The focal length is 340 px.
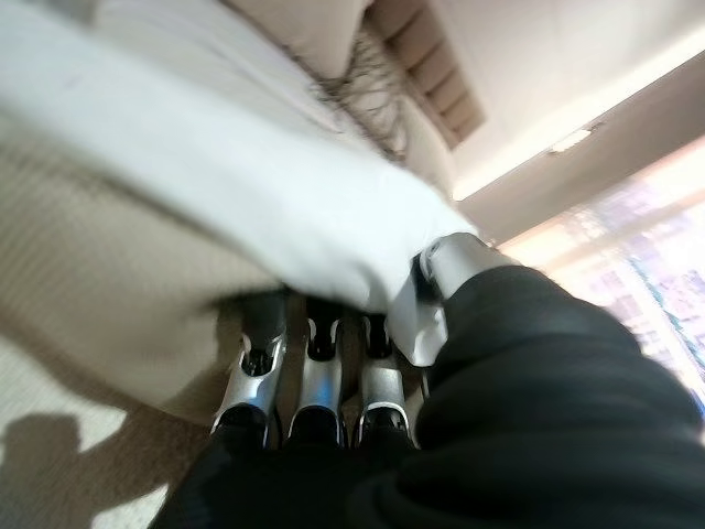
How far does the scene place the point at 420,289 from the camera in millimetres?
116

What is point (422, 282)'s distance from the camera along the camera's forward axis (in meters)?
0.12

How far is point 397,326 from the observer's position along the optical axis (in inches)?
4.66

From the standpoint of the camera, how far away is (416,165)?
1.51m

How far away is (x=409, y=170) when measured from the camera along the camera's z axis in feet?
4.88

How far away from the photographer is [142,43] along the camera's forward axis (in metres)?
0.54

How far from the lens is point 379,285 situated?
0.11 m

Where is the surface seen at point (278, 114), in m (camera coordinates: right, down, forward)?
(-0.164, -0.341, 0.759)

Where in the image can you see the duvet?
[220,187]

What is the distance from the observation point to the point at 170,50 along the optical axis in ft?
1.89
